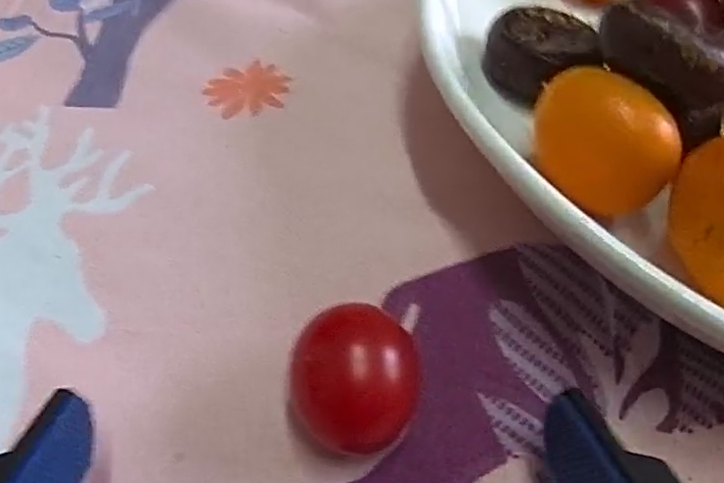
1. How far is the tomato @ (355, 379) from where the picture was taken (millimetres)? (Use "can't see it" if it's out of view.)
115 millimeters.
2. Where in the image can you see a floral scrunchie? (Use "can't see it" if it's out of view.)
can't see it
